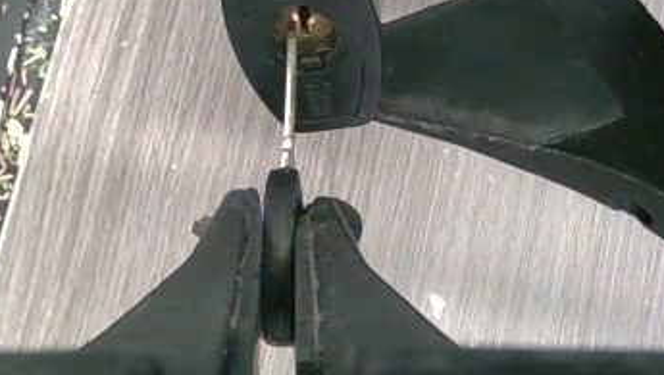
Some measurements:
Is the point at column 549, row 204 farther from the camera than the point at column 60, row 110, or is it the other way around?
The point at column 549, row 204
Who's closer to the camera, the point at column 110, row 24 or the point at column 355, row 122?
The point at column 355, row 122
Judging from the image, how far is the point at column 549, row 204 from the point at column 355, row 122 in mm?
246 mm
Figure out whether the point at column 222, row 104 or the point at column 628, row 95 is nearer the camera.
The point at column 628, row 95
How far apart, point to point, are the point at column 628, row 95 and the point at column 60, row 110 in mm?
219 mm
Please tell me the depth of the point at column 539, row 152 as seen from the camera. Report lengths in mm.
173 mm
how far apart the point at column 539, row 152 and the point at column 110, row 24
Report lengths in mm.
205 mm
